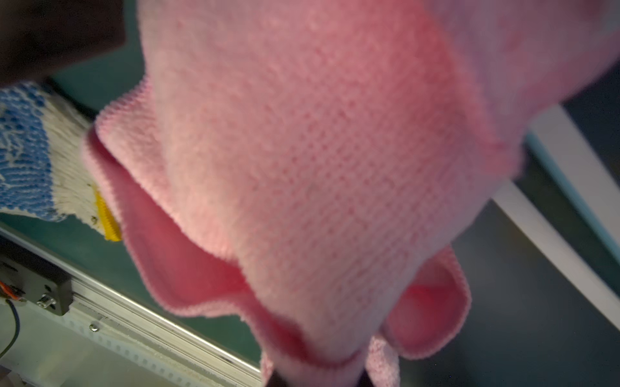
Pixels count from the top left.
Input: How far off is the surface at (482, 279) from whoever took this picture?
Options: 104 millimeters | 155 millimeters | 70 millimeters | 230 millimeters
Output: 104 millimeters
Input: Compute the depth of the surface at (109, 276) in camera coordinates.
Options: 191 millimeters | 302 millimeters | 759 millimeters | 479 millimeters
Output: 191 millimeters
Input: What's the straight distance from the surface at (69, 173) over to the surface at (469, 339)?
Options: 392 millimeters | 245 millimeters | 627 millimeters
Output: 245 millimeters
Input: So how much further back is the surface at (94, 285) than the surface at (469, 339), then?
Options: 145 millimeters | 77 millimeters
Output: 77 millimeters
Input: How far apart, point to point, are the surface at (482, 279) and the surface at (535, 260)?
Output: 21 millimeters
